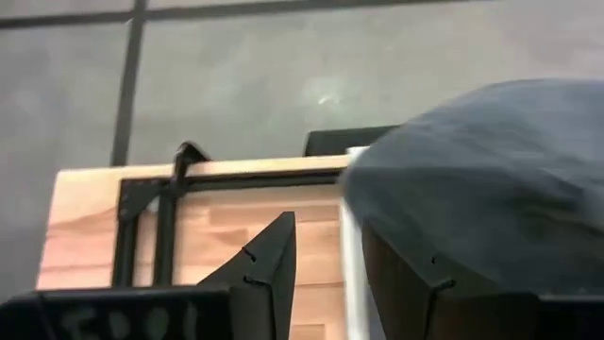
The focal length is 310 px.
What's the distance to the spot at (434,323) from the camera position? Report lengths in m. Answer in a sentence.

I'd estimate 0.060 meters.

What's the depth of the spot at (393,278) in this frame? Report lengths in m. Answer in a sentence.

The spot at (393,278) sits about 0.079 meters away.

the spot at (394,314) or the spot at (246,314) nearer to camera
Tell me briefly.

Going with the spot at (246,314).

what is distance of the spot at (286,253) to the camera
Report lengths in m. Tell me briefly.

Roughly 0.077 meters.

